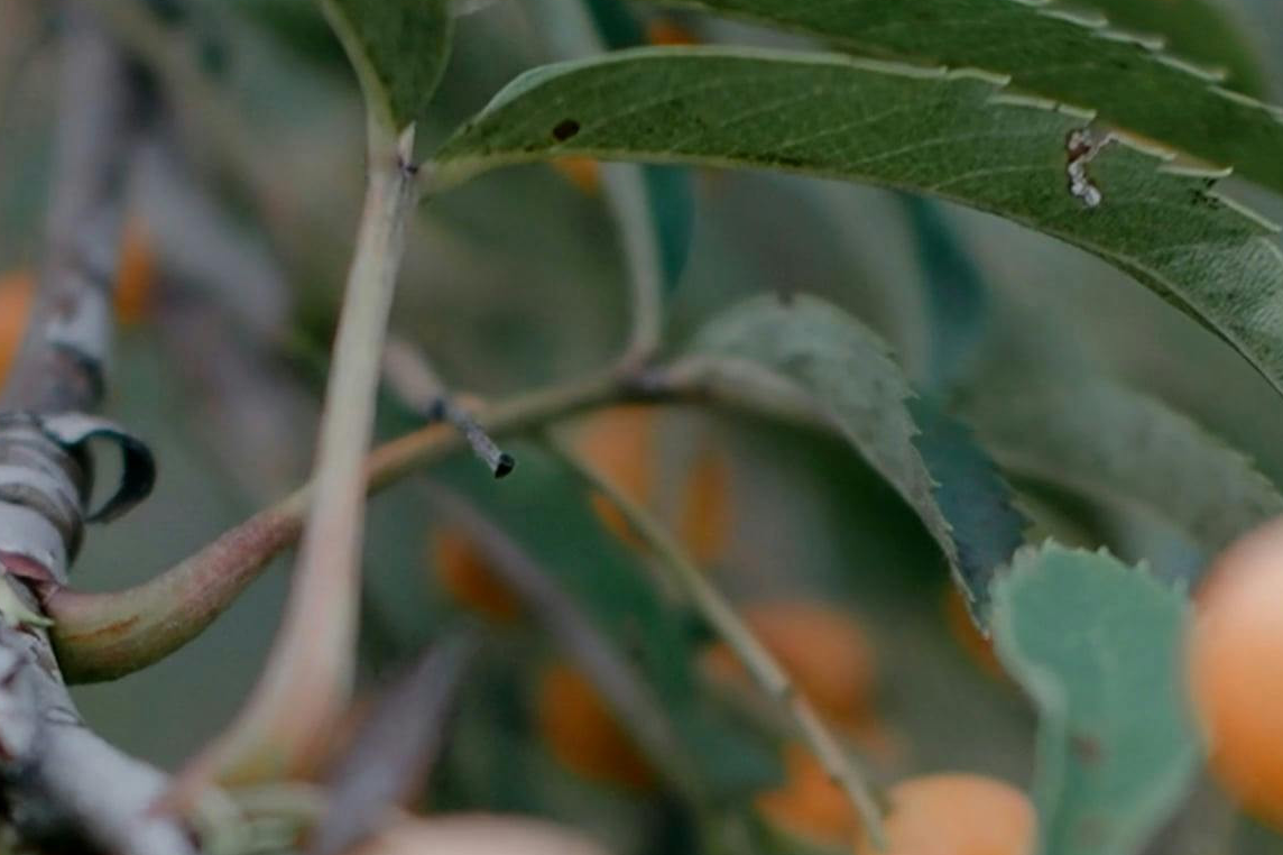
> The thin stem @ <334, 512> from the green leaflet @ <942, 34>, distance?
~2.9 cm.
